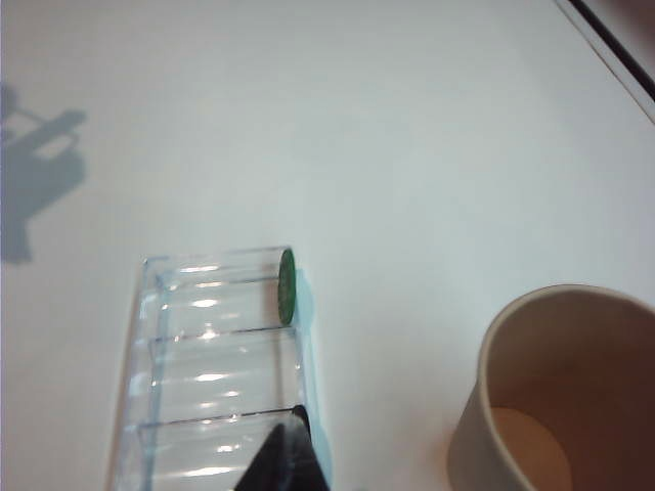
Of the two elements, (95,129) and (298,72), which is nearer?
(95,129)

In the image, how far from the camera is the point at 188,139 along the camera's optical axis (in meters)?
0.335

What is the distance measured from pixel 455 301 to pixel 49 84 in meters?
0.350

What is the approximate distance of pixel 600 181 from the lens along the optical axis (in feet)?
1.058

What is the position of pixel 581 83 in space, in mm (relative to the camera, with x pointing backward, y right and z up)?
(-394, 209, 136)

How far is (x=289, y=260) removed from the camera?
228 mm

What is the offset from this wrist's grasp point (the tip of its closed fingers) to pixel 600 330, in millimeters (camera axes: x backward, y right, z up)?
(-69, 103, 7)

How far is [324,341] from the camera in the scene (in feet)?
0.794

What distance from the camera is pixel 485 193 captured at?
0.312 m

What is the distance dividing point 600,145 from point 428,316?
206 mm

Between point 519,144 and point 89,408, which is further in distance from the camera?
point 519,144

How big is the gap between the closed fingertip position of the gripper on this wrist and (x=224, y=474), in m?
0.127

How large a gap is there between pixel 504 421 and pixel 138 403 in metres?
0.170

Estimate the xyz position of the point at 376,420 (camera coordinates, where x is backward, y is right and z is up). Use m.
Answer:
(-0.219, 0.020, -0.083)

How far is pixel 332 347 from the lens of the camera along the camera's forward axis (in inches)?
9.46

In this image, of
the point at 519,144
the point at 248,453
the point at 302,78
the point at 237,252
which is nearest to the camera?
the point at 248,453

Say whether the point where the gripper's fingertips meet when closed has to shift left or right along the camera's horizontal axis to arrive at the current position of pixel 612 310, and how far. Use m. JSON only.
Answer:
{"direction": "right", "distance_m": 0.103}

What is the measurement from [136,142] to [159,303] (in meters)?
0.138

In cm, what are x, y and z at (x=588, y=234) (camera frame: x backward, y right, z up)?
(-29.3, 16.0, 0.6)

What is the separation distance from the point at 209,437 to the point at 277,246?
0.370ft

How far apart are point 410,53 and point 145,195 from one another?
262 mm

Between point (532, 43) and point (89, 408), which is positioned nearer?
point (89, 408)

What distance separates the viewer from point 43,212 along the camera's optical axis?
288mm

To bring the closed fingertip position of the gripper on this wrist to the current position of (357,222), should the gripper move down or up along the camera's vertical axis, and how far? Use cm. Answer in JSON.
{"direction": "up", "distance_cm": 5.1}

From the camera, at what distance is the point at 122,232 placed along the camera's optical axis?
281 mm

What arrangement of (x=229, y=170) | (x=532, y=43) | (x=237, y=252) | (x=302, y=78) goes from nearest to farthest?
(x=237, y=252), (x=229, y=170), (x=302, y=78), (x=532, y=43)

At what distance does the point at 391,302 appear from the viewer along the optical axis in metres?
0.258
